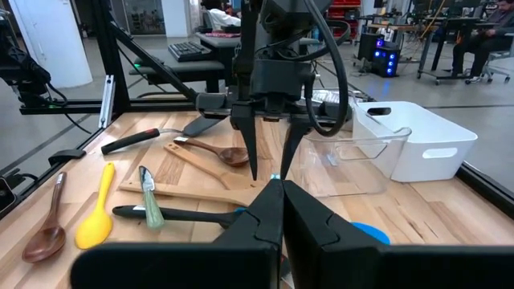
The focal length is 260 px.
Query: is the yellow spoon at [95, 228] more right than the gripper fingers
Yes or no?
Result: no
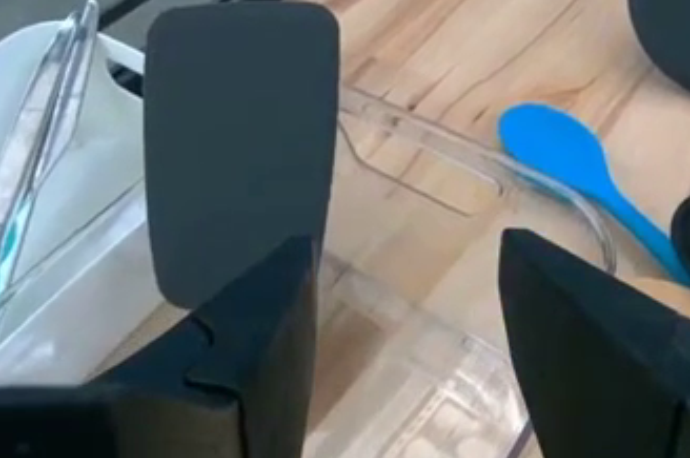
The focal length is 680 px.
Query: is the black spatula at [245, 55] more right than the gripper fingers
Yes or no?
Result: no
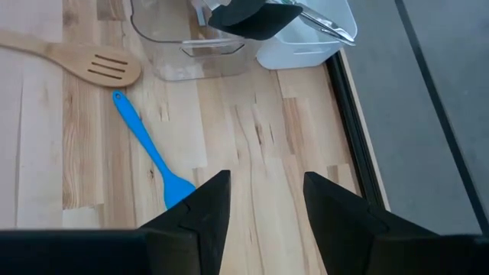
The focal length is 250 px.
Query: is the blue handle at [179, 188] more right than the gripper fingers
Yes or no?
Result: no
